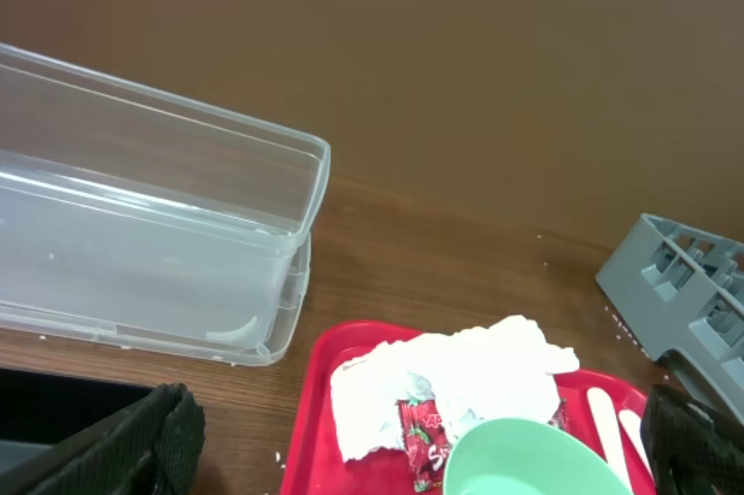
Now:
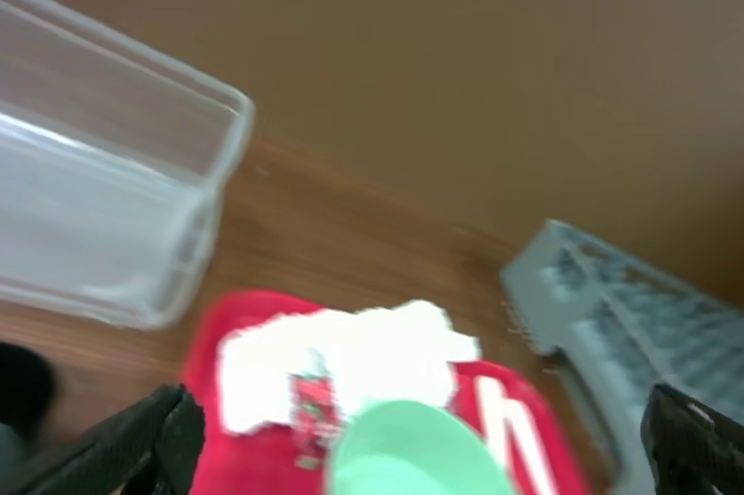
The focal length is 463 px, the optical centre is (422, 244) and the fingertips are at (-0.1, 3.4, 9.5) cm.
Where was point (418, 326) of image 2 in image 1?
[516, 341]
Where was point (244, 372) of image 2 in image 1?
[353, 400]
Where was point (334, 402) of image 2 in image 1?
[441, 424]
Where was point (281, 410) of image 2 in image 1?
[393, 436]
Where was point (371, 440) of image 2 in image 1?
[480, 460]
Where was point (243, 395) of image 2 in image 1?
[353, 422]
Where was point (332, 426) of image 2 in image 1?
[441, 448]
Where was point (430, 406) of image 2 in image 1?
[537, 422]
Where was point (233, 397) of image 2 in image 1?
[344, 426]
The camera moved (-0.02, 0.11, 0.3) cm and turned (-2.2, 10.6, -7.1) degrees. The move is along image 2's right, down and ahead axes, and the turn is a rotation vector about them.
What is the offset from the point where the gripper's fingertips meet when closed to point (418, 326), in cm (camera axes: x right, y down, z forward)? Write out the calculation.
Same point in image 1: (516, 341)
Lens distortion: small
With the camera's turn undone = (516, 341) rotated by (2.2, -10.6, 7.1) degrees = (418, 326)
Disparity in x = 418 - 418 = 0 px, too small to triangulate
Estimated depth: about 32.4 cm
Right of the camera = (x - centre x) * depth / focal length = (418 - 422) * 32.4 / 463 = -0.3 cm
Down from the camera = (y - centre y) * depth / focal length = (326 - 244) * 32.4 / 463 = 5.7 cm
From the fingertips = (right, down, depth) - fingertips = (-0.3, 5.7, 32.4) - (-0.1, 3.4, 9.5) = (-0.2, 2.3, 22.9) cm
Is that point where the fingertips would close? no
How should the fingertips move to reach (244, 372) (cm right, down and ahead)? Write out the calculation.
Same point in image 1: (353, 400)
Lens distortion: small
With the camera's turn undone = (353, 400) rotated by (2.2, -10.6, 7.1) degrees = (245, 372)
Disparity in x = 245 - 244 = 1 px, too small to triangulate
Estimated depth: about 27.8 cm
Right of the camera = (x - centre x) * depth / focal length = (244 - 422) * 27.8 / 463 = -10.7 cm
Down from the camera = (y - centre y) * depth / focal length = (372 - 244) * 27.8 / 463 = 7.7 cm
From the fingertips = (right, down, depth) - fingertips = (-10.7, 7.7, 27.8) - (-0.1, 3.4, 9.5) = (-10.6, 4.3, 18.3) cm
Is that point where the fingertips would close? no
